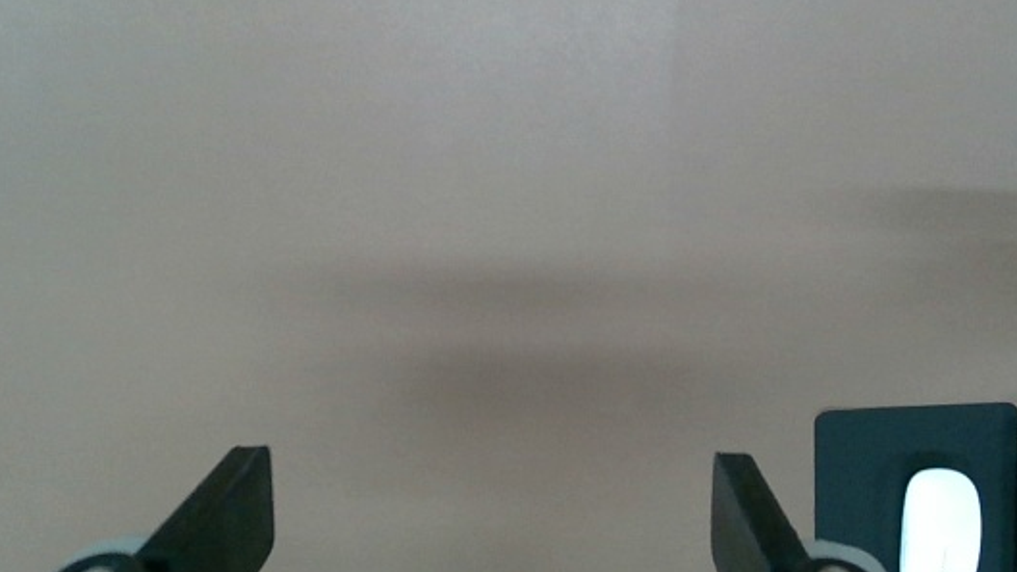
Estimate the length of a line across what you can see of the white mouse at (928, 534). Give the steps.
Physical size ≈ 5.9 cm
Edge pixels: (901, 533), (978, 537)
Size in pixels = sqrt((978 - 901)^2 + (537 - 533)^2) = 77 px
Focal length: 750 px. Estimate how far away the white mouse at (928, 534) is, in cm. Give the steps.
Depth = focal length * physical size / size in pixels = 750 * 5.9 / 77 = 57.5 cm
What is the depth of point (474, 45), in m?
0.565
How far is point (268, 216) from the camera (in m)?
0.581
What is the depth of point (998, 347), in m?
0.580
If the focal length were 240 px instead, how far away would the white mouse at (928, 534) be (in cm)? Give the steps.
Depth = focal length * physical size / size in pixels = 240 * 5.9 / 77 = 18.4 cm
